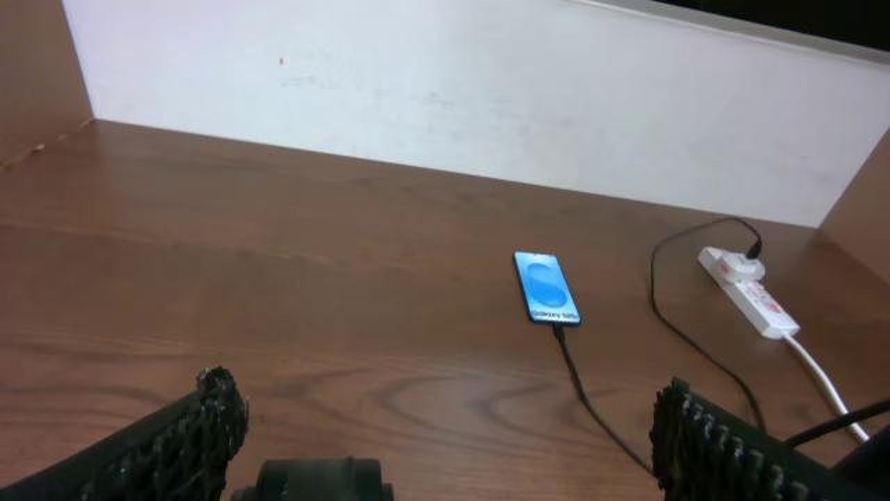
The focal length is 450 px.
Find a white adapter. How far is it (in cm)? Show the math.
Location: (737, 272)
Edge pixels: (719, 250), (791, 334)
Apparent size = √((791 - 719)² + (334 - 250)²) = 111 px
Physical size ≈ 17.0 cm
Distance = focal length · physical size / apparent size = 450 · 17.0 / 111 = 68.9 cm
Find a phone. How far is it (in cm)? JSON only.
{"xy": [551, 306], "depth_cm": 64.5}
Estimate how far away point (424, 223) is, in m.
0.778
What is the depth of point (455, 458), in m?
0.441
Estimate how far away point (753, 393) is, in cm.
59.0
